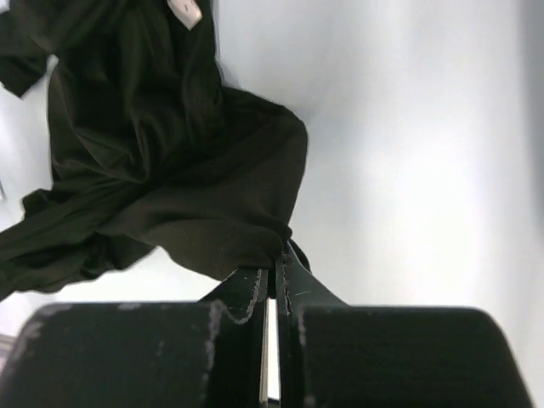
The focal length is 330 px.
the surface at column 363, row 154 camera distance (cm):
27.2
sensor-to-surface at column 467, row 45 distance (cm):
22.0
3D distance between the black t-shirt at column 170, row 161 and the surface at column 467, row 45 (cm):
24.2
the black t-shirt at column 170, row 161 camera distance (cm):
29.1
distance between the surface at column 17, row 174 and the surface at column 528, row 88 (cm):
57.9
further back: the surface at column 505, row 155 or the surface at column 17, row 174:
surface at column 17, row 174
